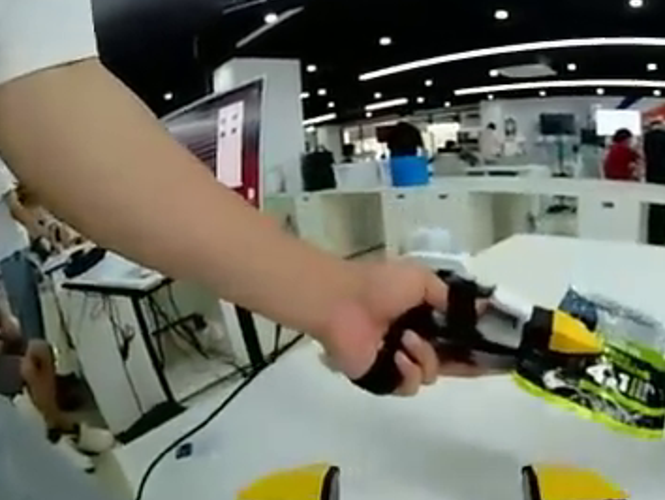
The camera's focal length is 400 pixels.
What's the spatial distance between the spot at pixel (436, 72) and the spot at pixel (618, 437) (meters)? Digits only. Answer: 5.703
What's the spatial distance between the spot at pixel (175, 271) and the green-and-white packet at pixel (609, 361) (meters)? Digits only. Answer: 0.316
What's the spatial distance between the spot at pixel (609, 301) and the spot at pixel (348, 239) (meters)? Digits only. Answer: 3.804
What's the spatial distance between the spot at pixel (510, 361) and the spot at pixel (171, 431) (meters)? Digits only. Answer: 0.385
Depth difference? the spot at pixel (436, 72) vs. the green-and-white packet at pixel (609, 361). In meters, please. Digits only. Answer: 4.912
What distance is the spot at pixel (171, 431) from the camera at (meters)? Digits only. Answer: 0.413
Looking at this photo, is the spot at pixel (348, 239) or the spot at pixel (175, 271) farther from where the picture was taken? Answer: spot at pixel (348, 239)
Depth to the spot at pixel (510, 361), please. In meters, please. Digits only. Answer: 0.263
